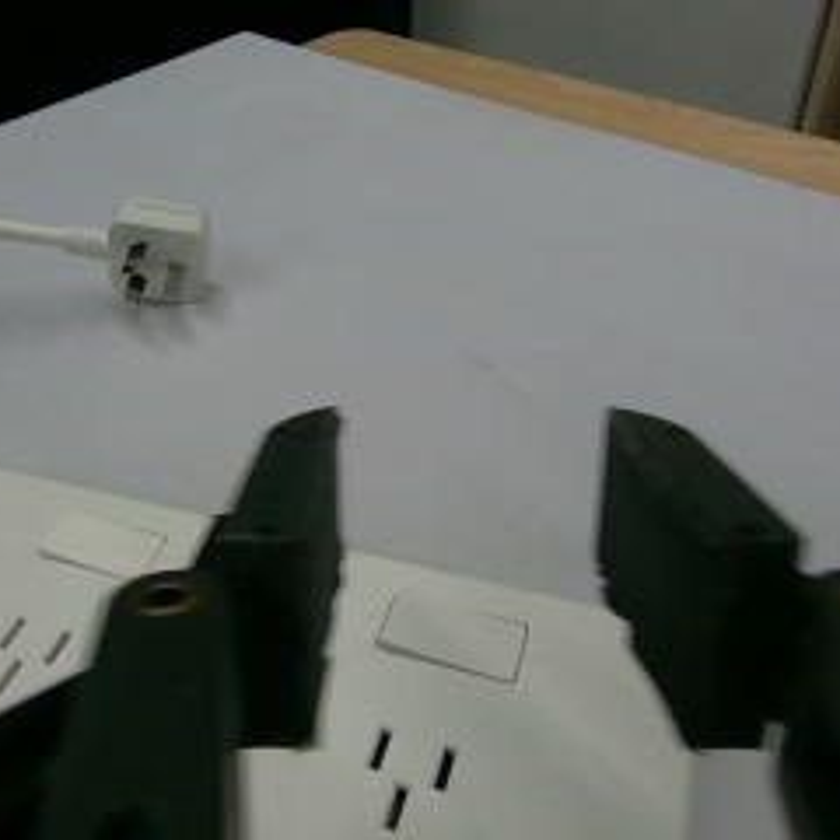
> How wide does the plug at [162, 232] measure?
Around 36 mm.
